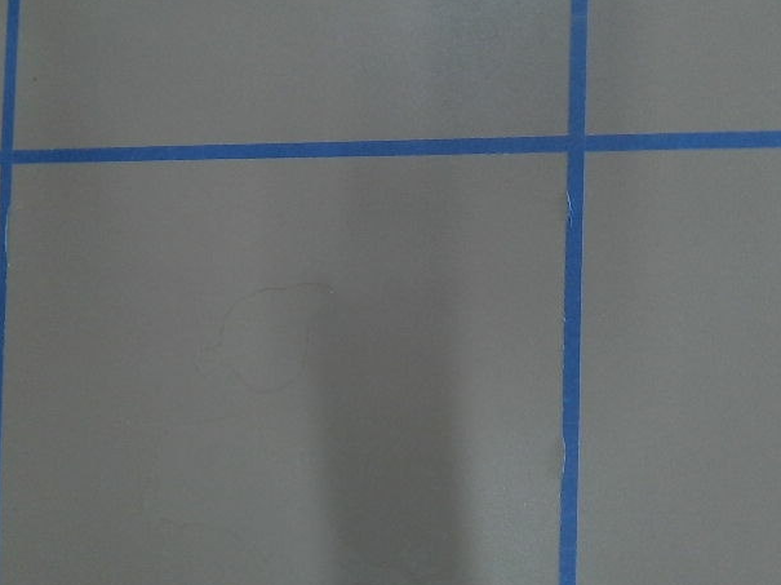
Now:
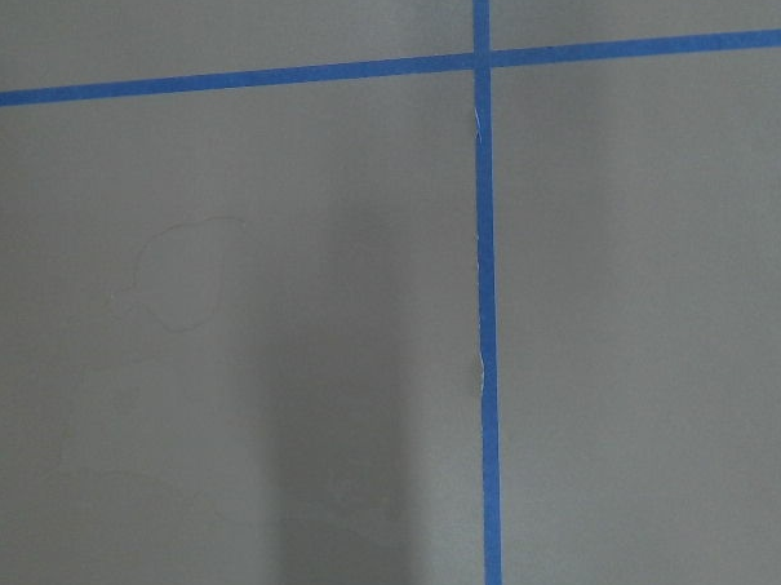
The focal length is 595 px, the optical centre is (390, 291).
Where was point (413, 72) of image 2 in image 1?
[506, 152]
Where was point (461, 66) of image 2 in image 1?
[554, 148]
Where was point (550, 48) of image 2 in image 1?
[646, 135]
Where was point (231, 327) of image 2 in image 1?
[314, 392]
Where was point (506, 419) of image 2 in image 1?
[586, 502]
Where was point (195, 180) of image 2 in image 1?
[284, 246]
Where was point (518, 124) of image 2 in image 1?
[610, 209]
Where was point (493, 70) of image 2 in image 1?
[587, 154]
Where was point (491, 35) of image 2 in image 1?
[586, 119]
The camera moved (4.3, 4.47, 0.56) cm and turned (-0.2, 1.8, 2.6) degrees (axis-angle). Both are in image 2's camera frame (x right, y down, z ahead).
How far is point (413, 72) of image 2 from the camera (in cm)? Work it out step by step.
Match in image 1: (506, 152)
Lens distortion: small
Corrected for the turn = (506, 152) rotated by (0.2, -1.8, -2.6) degrees = (480, 146)
Disparity in y = 146 − 72 = 74 px
Pixels from centre = 146 − 291 = -145 px
Depth = (focal length × move down − pixels from centre × move ahead) / disparity = (595 × 4.47 − (-145) × 0.56) / 74 = (2659.65 − (-81.2)) / 74 = 2740.85 / 74 = 37.0 cm
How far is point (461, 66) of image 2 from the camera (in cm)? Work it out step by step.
Match in image 1: (554, 148)
Lens distortion: small
Corrected for the turn = (554, 148) rotated by (0.2, -1.8, -2.6) degrees = (528, 140)
Disparity in y = 140 − 66 = 74 px
Pixels from centre = 140 − 291 = -151 px
Depth = (focal length × move down − pixels from centre × move ahead) / disparity = (595 × 4.47 − (-151) × 0.56) / 74 = (2659.65 − (-84.56)) / 74 = 2744.21 / 74 = 37.1 cm
